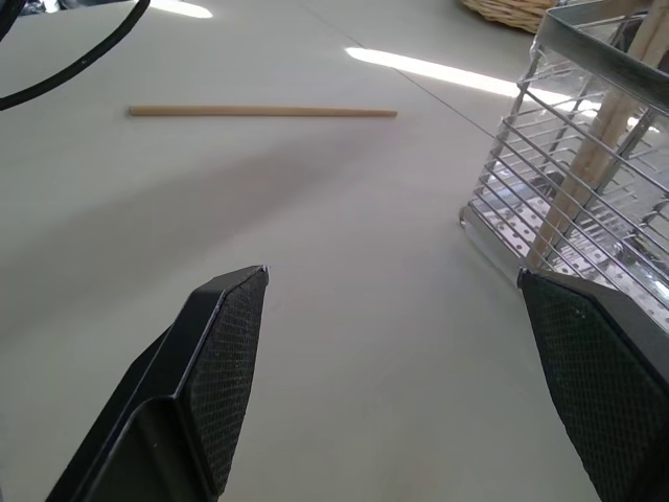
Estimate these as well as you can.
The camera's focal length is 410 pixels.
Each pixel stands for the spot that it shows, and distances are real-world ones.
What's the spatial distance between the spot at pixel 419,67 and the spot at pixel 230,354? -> 0.449 m.
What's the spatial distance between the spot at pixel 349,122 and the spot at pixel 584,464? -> 0.328 m.
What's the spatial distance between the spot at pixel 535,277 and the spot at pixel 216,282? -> 0.070 m.
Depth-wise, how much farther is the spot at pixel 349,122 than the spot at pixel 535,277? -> 0.269 m.
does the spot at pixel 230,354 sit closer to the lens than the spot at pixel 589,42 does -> Yes.
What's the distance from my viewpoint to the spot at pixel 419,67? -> 0.447 m.
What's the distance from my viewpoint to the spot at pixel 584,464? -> 0.072 m.
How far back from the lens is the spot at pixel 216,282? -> 0.084 m.
